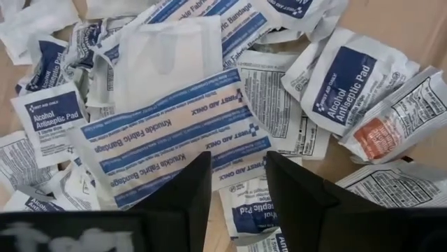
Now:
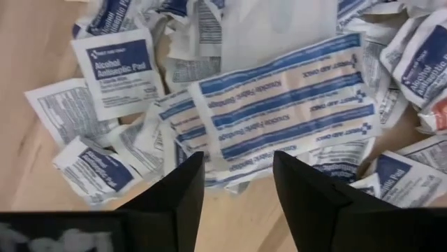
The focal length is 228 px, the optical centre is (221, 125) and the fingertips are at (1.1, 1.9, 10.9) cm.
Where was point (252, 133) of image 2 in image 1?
[148, 176]
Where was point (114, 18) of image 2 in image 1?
[51, 75]
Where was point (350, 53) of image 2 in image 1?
[234, 88]
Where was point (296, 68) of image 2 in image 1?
[184, 107]
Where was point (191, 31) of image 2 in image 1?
[97, 80]
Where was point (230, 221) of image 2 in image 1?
out of view
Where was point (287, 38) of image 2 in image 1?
[171, 78]
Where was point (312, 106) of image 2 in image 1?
[207, 143]
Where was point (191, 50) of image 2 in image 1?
[98, 97]
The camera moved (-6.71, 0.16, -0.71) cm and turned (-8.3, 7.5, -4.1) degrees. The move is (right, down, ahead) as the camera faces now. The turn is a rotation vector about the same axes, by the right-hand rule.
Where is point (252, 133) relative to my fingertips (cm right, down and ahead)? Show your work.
In image 1: (148, 176)
Lens distortion: small
Without the rotation = (148, 176) rotated by (8.3, -7.5, 4.1) degrees = (113, 137)
Disparity in x = 113 - 252 = -139 px
Pixels from centre = 113 - 221 = -108 px
Depth = (focal length * move right - pixels from centre * move ahead) / disparity = (228 * (-6.71) - (-108) * (-0.71)) / (-139) = (-1529.88 - 76.68) / (-139) = -1606.56 / (-139) = 11.6 cm
Right of the camera = (x - centre x) * depth / focal length = (252 - 221) * 11.6 / 228 = 1.6 cm
Down from the camera = (y - centre y) * depth / focal length = (133 - 125) * 11.6 / 228 = 0.4 cm
Offset = (right, down, depth) - fingertips = (1.6, 0.4, 11.6) - (1.1, 1.9, 10.9) = (0.5, -1.5, 0.7) cm
Between the fingers? maybe
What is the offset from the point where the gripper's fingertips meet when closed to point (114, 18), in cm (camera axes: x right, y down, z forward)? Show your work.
In image 1: (51, 75)
Lens distortion: small
Without the rotation = (51, 75) rotated by (8.3, -7.5, 4.1) degrees = (-6, 15)
Disparity in x = -6 - 114 = -120 px
Pixels from centre = -6 - 221 = -227 px
Depth = (focal length * move right - pixels from centre * move ahead) / disparity = (228 * (-6.71) - (-227) * (-0.71)) / (-120) = (-1529.88 - 161.17) / (-120) = -1691.05 / (-120) = 14.1 cm
Right of the camera = (x - centre x) * depth / focal length = (114 - 221) * 14.1 / 228 = -6.6 cm
Down from the camera = (y - centre y) * depth / focal length = (18 - 125) * 14.1 / 228 = -6.6 cm
Offset = (right, down, depth) - fingertips = (-6.6, -6.6, 14.1) - (1.1, 1.9, 10.9) = (-7.7, -8.5, 3.2) cm
Between the fingers? no
